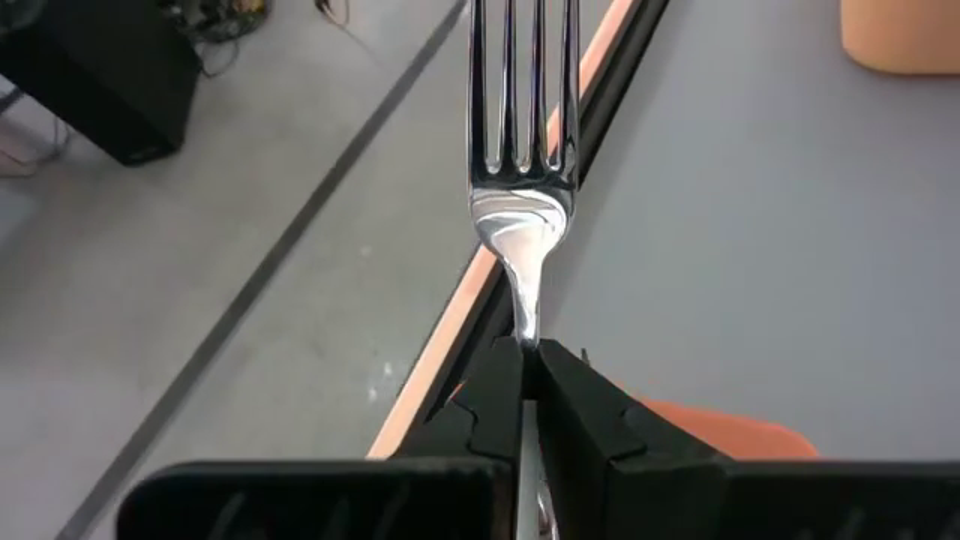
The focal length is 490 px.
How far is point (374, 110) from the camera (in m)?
1.70
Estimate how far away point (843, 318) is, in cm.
21.9
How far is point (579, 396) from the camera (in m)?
0.08
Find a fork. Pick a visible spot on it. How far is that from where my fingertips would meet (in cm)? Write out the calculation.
Where the fingertips would meet: at (529, 359), depth ≈ 11.0 cm
Fork: at (521, 189), depth ≈ 10.8 cm
Ahead = object depth − fingertip depth = 10.8 − 11.0 = -0.2 cm
Right of the fingertips ≈ -0.2 cm
Down from the fingertips ≈ -3.8 cm
Total distance = √(ahead² + right² + down²) = √((-0.2)² + (-0.2)² + (-3.8)²) = 3.8 cm
